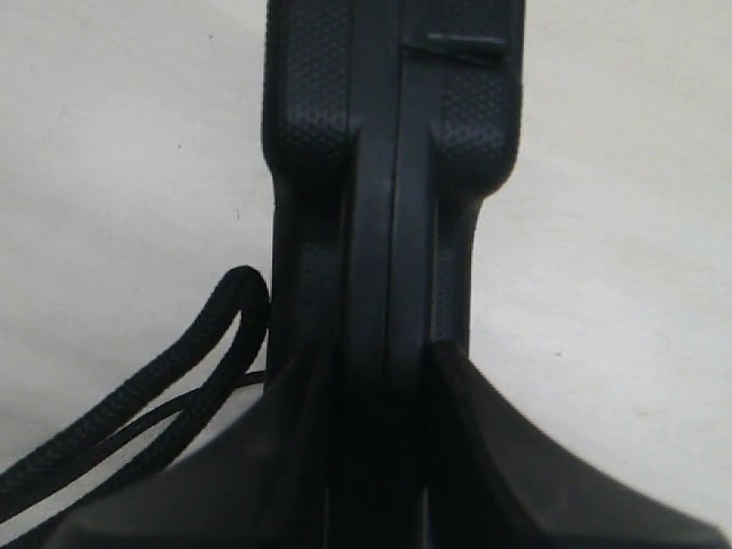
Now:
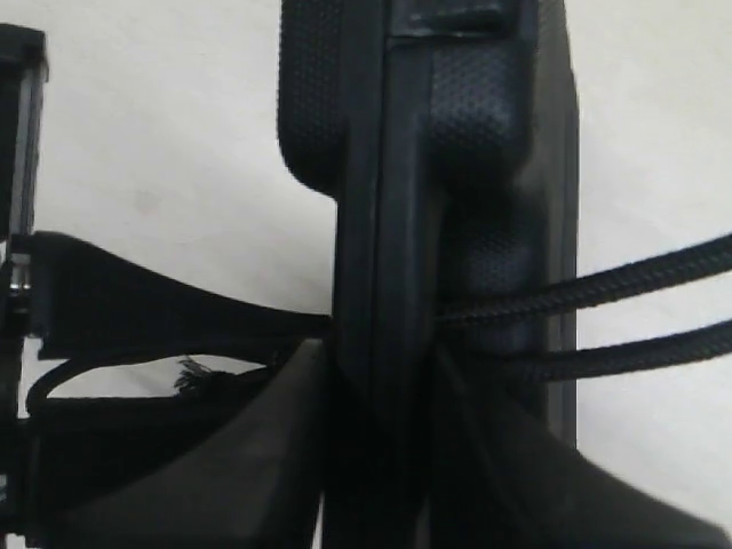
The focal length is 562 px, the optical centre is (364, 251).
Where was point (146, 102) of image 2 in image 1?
out of view
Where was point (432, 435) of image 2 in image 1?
on the gripper
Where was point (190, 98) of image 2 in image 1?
out of view
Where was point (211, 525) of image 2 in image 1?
on the gripper
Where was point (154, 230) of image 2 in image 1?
out of view
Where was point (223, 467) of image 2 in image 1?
on the gripper
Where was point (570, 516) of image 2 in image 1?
on the gripper
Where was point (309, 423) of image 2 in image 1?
on the gripper
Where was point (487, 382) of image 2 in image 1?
on the gripper
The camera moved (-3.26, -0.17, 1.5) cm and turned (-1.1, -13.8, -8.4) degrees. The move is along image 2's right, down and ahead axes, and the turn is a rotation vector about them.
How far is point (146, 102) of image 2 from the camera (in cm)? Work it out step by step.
Same point in image 1: out of view, so can't triangulate
Estimated depth ≈ 33.6 cm
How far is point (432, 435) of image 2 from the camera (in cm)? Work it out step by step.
Same point in image 1: it moves with the camera, so can't triangulate
Estimated depth ≈ 10.8 cm
